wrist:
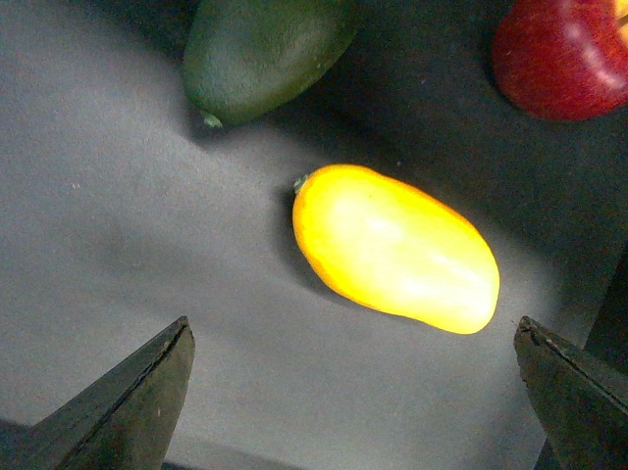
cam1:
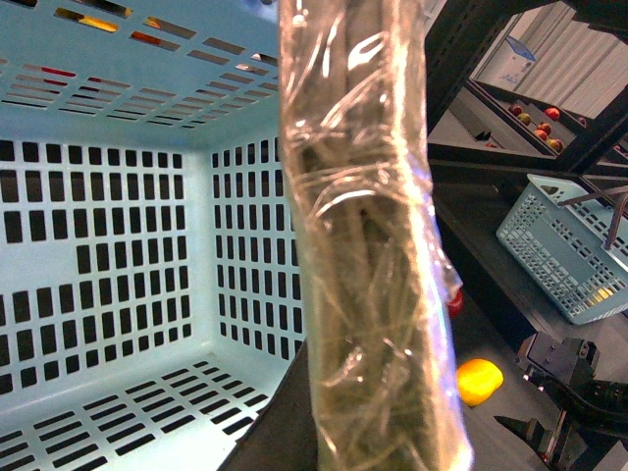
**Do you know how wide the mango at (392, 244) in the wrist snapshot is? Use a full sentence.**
To grasp the mango at (392, 244) in the wrist snapshot, the gripper must open about 0.059 metres.

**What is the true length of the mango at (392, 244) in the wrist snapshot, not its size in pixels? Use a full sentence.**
Lengthwise, the mango at (392, 244) in the wrist snapshot comes in at around 0.106 metres.

